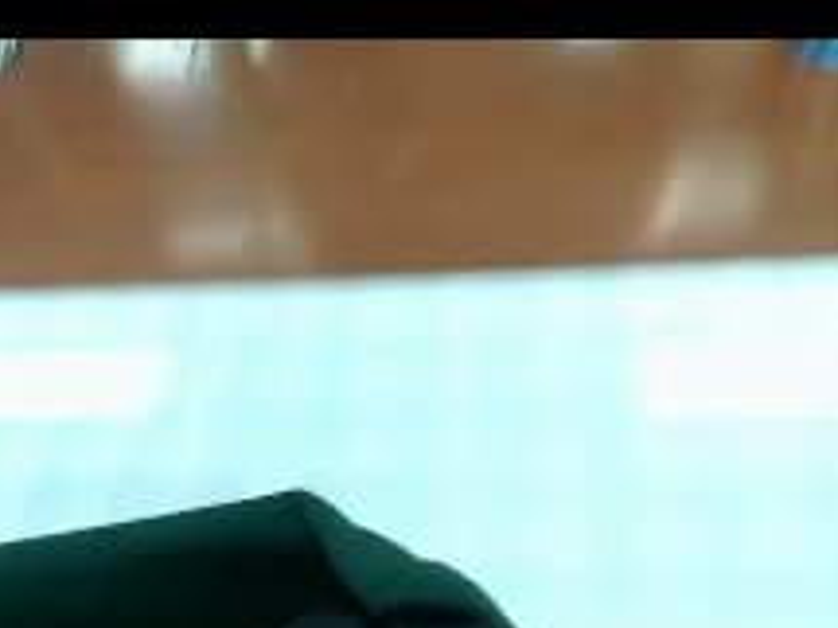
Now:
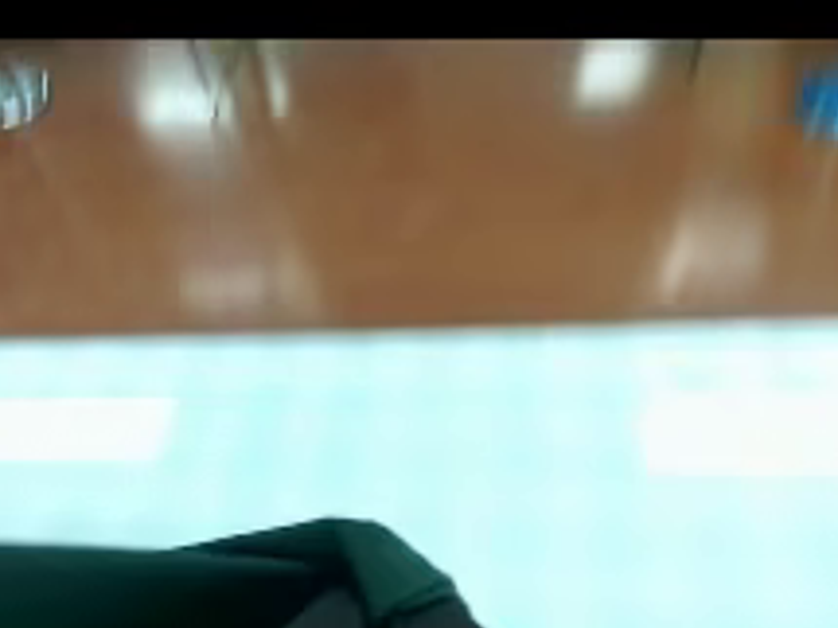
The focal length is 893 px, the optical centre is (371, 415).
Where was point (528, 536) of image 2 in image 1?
[519, 482]
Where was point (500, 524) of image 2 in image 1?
[492, 471]
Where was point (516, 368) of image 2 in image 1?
[508, 313]
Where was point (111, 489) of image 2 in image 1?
[100, 441]
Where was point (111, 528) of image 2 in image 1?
[101, 480]
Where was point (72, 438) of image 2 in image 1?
[60, 391]
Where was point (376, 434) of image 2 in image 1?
[366, 383]
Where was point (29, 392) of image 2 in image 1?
[16, 344]
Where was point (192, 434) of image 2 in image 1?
[182, 385]
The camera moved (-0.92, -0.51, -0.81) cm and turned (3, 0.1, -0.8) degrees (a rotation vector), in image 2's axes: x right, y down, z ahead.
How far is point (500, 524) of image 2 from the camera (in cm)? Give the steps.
Match in image 1: (492, 471)
Lens distortion: small
With the camera's turn undone = (492, 471) rotated by (-3, -0.1, 0.8) degrees = (490, 520)
Parallax in x = 490 − 500 = -10 px
Pixels from centre = 490 − 371 = 119 px
Depth = (focal length × move right − pixels from centre × move ahead) / parallax = (893 × (-0.92) − 119 × (-0.81)) / (-10) = (-821.56 − (-96.39)) / (-10) = -725.17 / (-10) = 72.5 cm
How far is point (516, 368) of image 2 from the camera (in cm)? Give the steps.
Match in image 1: (508, 313)
Lens distortion: small
With the camera's turn undone = (508, 313) rotated by (-3, -0.1, 0.8) degrees = (507, 362)
Parallax in x = 507 − 516 = -9 px, too small to triangulate
Depth by eye ≈ 80.3 cm
